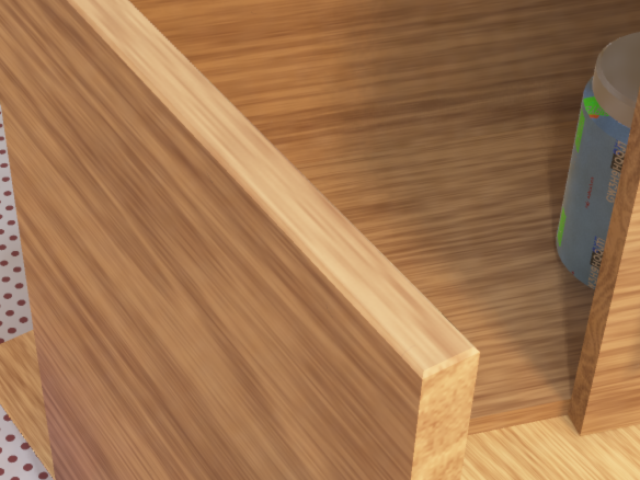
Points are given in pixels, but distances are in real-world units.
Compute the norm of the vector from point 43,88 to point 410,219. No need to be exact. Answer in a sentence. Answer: From point 43,88 to point 410,219 it is 36 centimeters.
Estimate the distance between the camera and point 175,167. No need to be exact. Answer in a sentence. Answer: The distance from the camera to point 175,167 is 34 centimeters.
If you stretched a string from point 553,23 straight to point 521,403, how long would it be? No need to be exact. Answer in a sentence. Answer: The distance from point 553,23 to point 521,403 is 23 centimeters.
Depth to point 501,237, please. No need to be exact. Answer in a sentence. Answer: Point 501,237 lies at roughly 74 centimeters from the camera.
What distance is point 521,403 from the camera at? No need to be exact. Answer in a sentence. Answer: The camera depth at point 521,403 is 66 centimeters.
